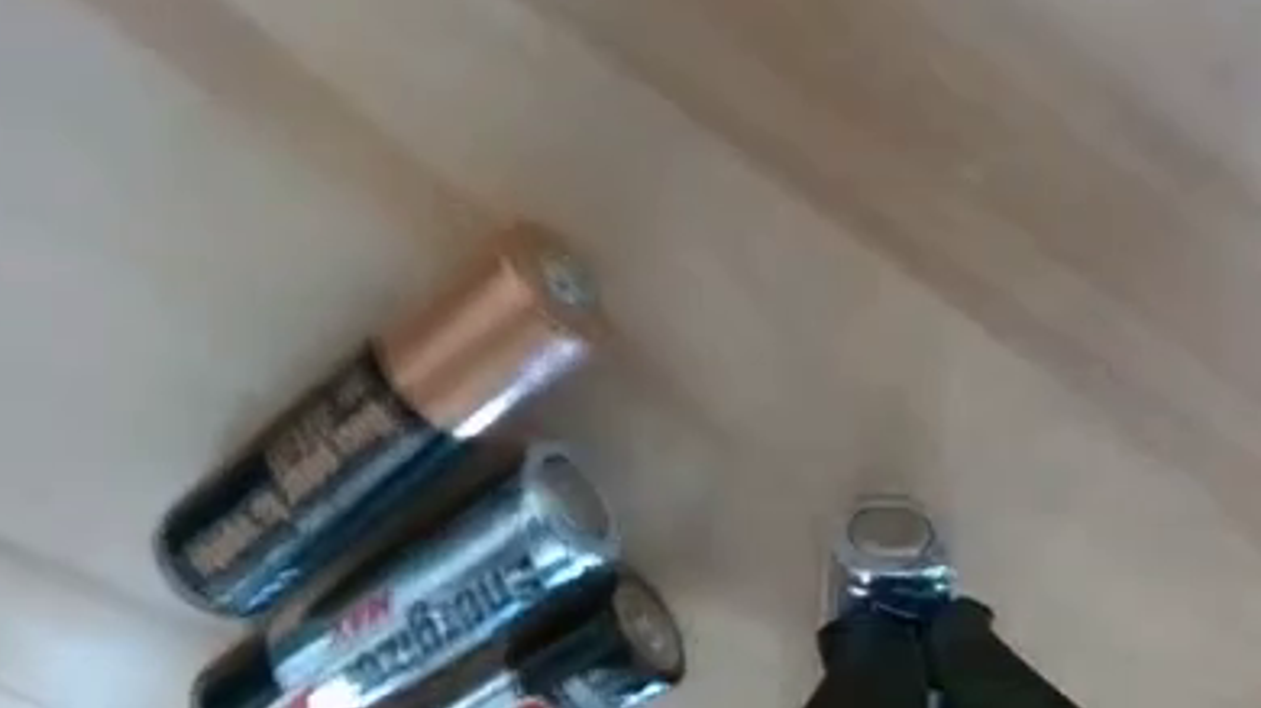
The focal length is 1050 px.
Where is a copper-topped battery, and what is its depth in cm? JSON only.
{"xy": [499, 334], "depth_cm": 8.7}
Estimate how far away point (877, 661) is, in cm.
9.2
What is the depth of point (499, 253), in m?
0.09
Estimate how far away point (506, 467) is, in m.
0.10
